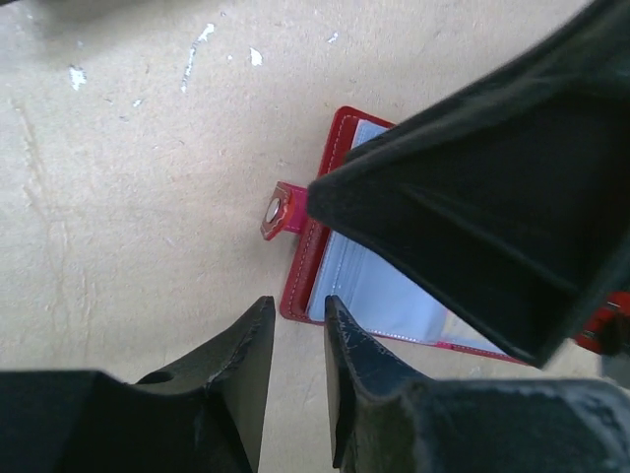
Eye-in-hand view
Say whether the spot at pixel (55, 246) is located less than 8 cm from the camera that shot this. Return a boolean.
false

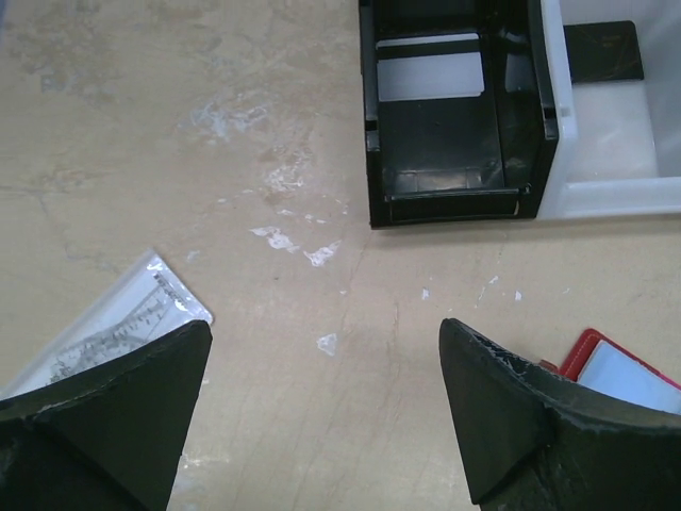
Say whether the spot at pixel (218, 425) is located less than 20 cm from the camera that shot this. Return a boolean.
false

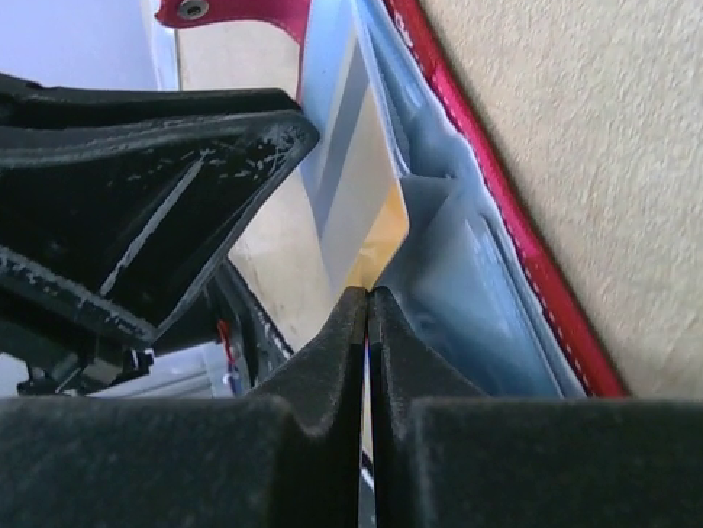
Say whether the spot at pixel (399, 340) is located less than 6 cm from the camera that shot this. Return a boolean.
false

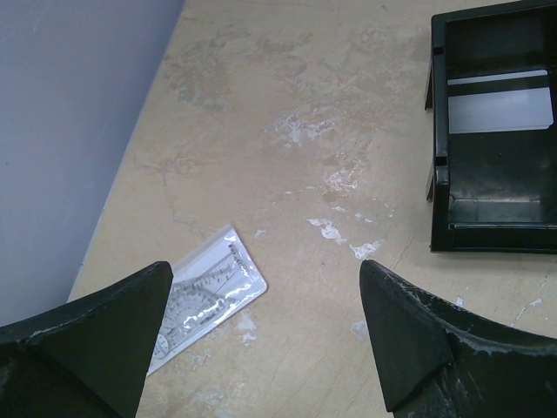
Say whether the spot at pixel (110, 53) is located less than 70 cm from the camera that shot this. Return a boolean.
true

